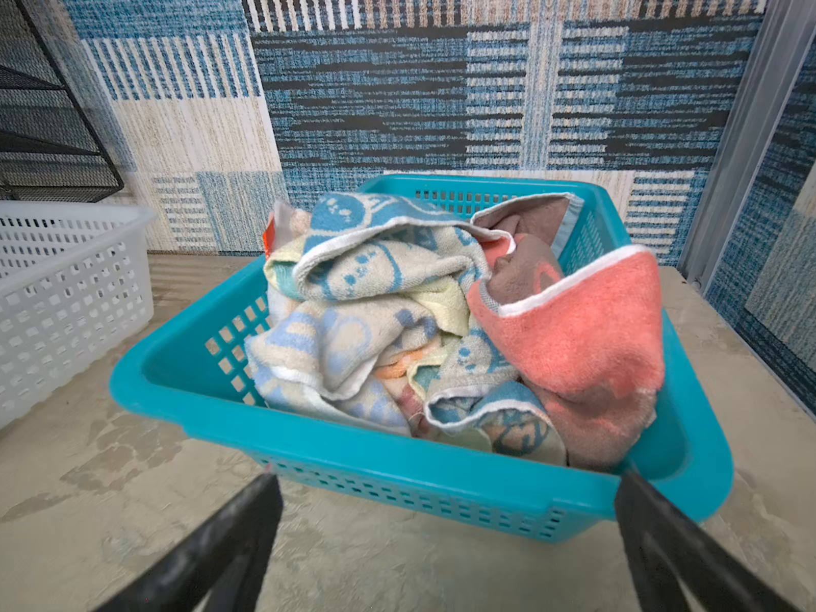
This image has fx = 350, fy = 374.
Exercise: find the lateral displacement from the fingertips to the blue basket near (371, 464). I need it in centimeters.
Left by 2.6 cm.
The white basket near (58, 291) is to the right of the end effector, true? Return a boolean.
False
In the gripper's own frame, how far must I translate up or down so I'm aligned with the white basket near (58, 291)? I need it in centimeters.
Down by 2.1 cm.
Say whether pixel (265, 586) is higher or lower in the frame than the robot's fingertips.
Lower.
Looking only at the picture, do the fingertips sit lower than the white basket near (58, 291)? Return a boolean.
True.
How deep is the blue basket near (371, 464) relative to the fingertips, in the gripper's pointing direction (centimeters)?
2.2 cm.
